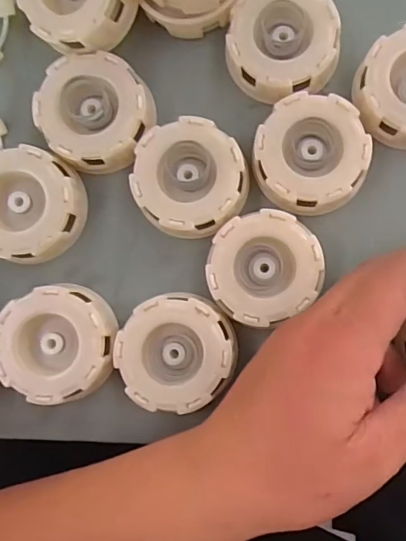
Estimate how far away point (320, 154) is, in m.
0.249
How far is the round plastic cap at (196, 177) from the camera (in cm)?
25.9
